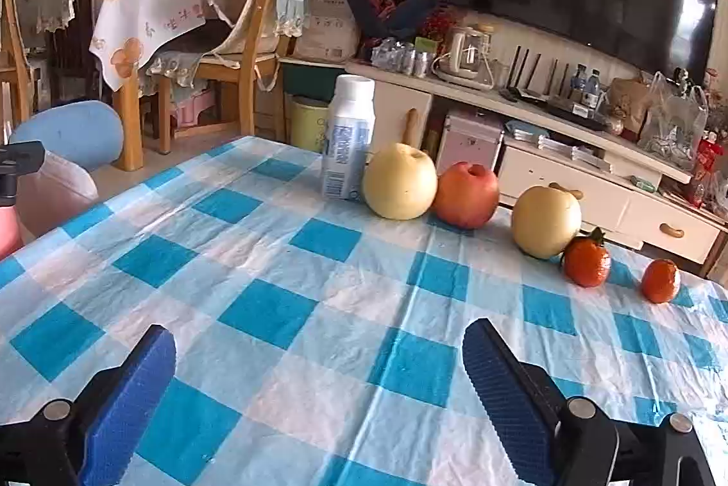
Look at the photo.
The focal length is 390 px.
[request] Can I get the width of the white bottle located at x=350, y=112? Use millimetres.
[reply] 49 mm
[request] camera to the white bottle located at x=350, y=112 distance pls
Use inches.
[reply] 15.6 in
